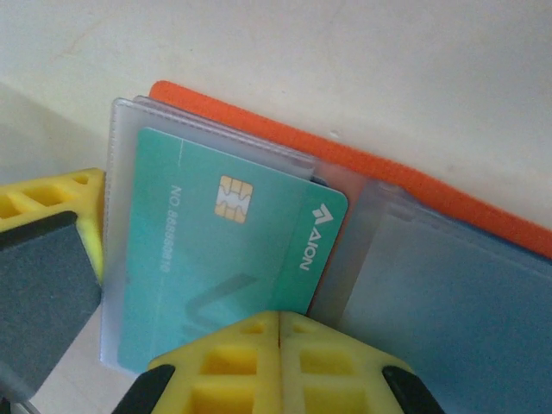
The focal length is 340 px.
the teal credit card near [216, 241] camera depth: 87 millimetres
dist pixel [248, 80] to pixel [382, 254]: 53 millimetres
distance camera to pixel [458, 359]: 75 millimetres
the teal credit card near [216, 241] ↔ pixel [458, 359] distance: 62 millimetres
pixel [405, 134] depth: 72 millimetres
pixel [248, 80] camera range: 86 millimetres
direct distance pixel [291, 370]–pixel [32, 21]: 143 millimetres
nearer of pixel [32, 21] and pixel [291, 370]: Pixel [291, 370]
